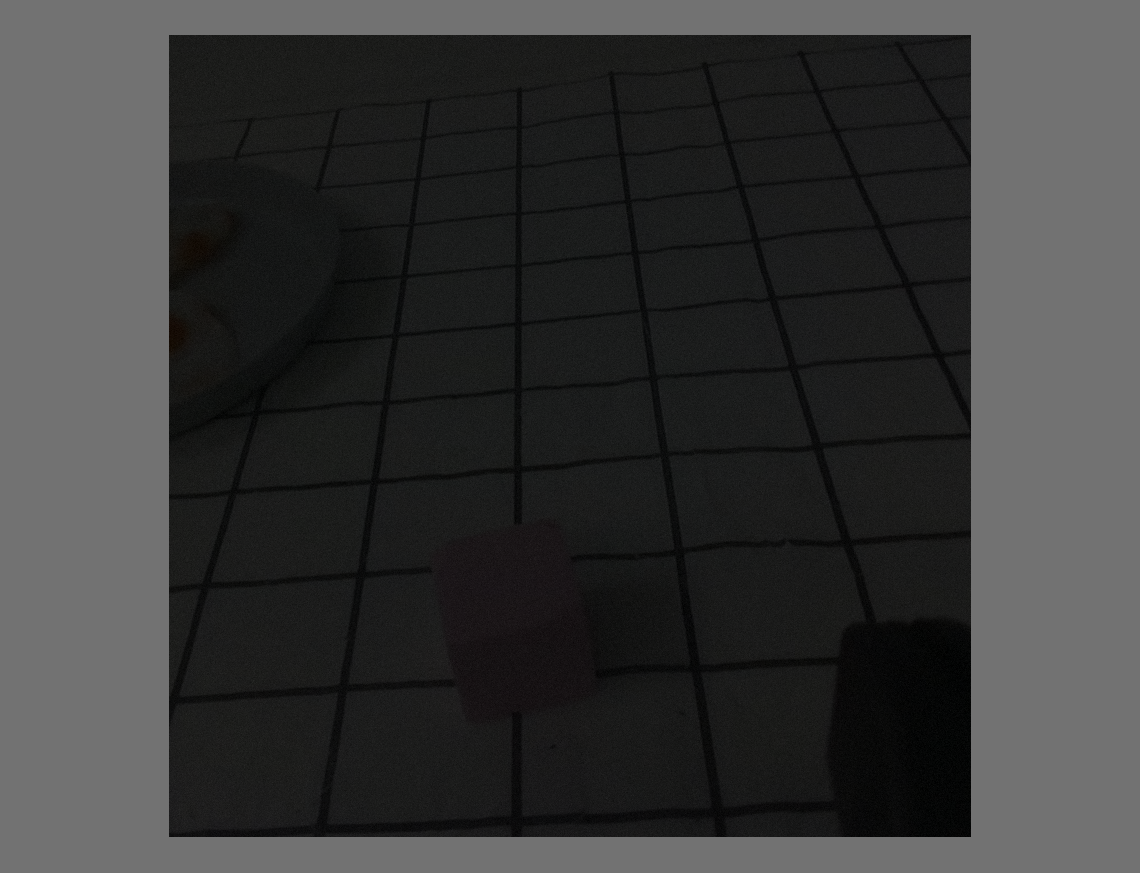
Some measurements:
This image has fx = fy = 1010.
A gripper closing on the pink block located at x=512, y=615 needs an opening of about 3.4 centimetres.
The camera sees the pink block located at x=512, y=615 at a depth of 24.3 centimetres.
